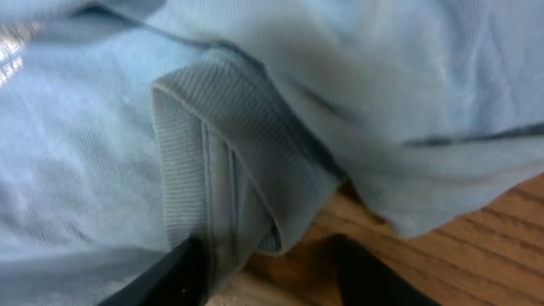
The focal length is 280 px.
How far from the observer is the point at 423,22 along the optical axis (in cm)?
8.2

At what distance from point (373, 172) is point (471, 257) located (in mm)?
53

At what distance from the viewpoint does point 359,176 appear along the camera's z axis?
0.09 meters

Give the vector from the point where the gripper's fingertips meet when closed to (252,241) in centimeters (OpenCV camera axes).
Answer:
(-0.5, -0.6, -0.6)

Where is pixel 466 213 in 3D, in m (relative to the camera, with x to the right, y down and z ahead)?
(0.070, 0.022, 0.097)

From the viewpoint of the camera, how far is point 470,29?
8.1 centimetres

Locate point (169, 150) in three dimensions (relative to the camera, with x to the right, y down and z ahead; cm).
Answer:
(-3.1, 0.0, 8.5)

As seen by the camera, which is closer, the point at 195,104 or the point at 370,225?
the point at 195,104

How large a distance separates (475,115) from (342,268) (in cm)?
6.4

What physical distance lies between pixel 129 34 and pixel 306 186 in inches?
2.92

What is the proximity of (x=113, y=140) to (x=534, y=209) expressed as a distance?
14.8 centimetres

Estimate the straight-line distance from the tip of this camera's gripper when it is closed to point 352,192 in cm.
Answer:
3.6

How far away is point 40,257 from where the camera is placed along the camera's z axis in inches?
3.95

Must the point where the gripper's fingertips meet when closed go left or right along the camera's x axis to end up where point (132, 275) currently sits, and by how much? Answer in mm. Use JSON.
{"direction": "left", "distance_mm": 49}

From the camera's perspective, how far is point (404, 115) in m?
0.09

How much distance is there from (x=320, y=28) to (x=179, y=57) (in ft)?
0.14

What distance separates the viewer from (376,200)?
0.09 m

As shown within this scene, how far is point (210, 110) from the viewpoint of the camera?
0.256ft

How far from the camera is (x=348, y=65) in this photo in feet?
0.27

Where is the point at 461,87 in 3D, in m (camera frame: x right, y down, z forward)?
(0.058, -0.020, 0.083)

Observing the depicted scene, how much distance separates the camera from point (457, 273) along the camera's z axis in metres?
0.10

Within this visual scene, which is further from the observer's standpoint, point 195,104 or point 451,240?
point 451,240
